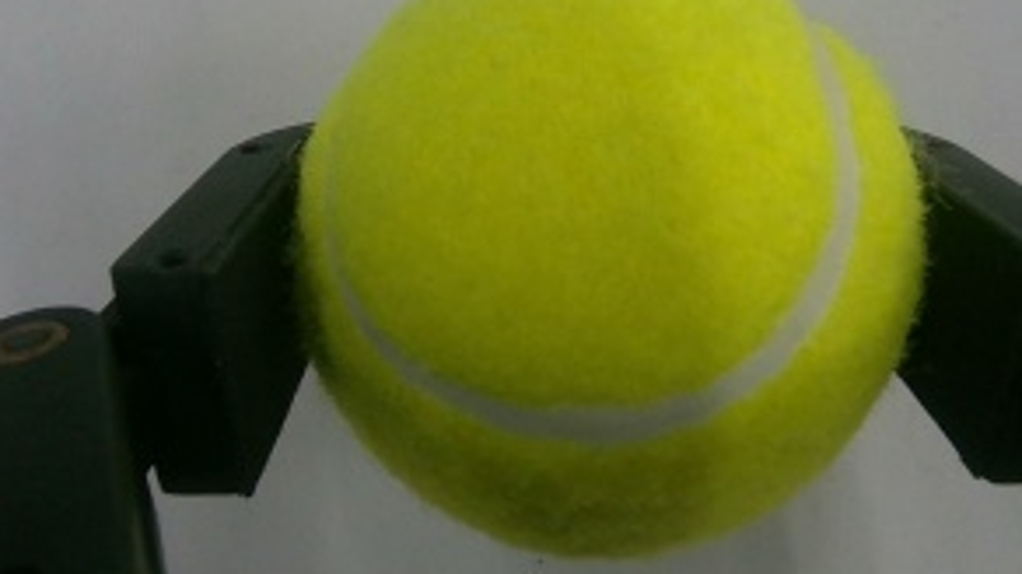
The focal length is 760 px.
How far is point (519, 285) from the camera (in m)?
0.068
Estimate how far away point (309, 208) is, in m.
0.080
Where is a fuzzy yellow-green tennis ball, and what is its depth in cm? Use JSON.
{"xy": [610, 208], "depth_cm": 6.9}
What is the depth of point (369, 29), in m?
0.126
